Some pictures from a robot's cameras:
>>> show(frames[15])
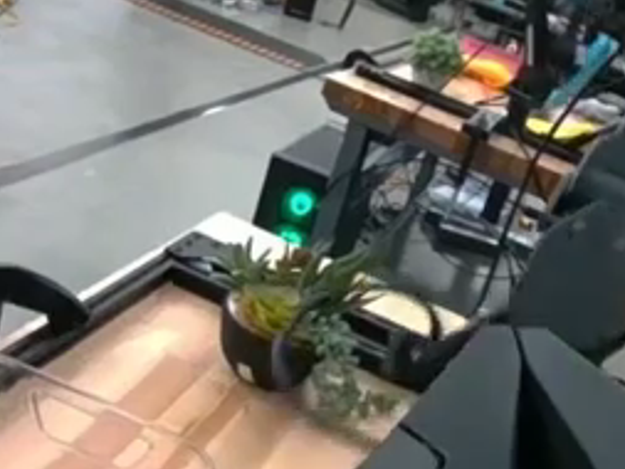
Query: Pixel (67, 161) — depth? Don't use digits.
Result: three hundred five centimetres
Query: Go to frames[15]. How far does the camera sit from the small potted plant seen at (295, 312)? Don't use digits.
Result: sixty-seven centimetres
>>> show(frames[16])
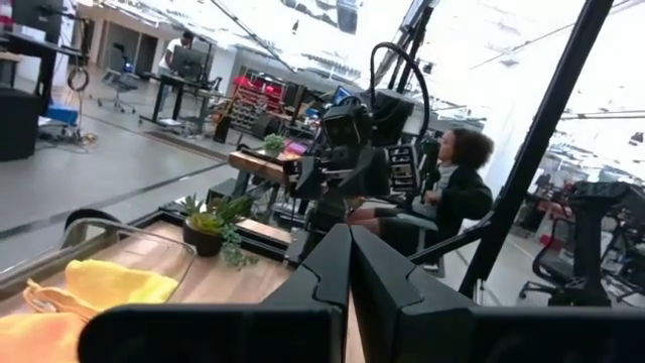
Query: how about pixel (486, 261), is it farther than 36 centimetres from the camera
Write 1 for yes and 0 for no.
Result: 1
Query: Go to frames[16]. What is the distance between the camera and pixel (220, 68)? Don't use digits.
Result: five hundred thirteen centimetres
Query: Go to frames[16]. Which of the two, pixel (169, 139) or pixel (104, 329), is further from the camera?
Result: pixel (169, 139)
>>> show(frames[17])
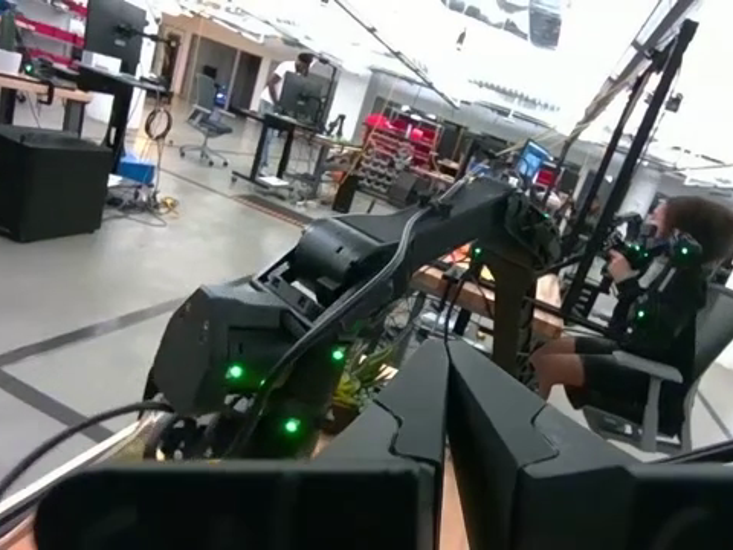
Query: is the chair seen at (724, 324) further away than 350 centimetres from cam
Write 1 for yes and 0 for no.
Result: 0
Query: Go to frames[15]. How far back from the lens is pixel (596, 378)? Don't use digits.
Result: eight centimetres
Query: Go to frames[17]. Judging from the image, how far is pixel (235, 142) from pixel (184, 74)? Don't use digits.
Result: ninety-one centimetres
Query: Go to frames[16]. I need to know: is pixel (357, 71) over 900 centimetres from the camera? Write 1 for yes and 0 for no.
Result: 0
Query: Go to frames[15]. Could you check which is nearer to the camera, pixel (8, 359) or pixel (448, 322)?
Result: pixel (8, 359)
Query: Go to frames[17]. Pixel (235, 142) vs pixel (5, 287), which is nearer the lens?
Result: pixel (5, 287)
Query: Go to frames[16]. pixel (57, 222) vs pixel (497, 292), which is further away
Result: pixel (497, 292)
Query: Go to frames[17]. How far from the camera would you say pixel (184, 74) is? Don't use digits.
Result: five hundred twenty-eight centimetres
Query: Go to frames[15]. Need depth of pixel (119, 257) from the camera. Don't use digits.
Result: two hundred fifty-five centimetres
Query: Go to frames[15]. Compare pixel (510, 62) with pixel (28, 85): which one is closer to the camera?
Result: pixel (510, 62)
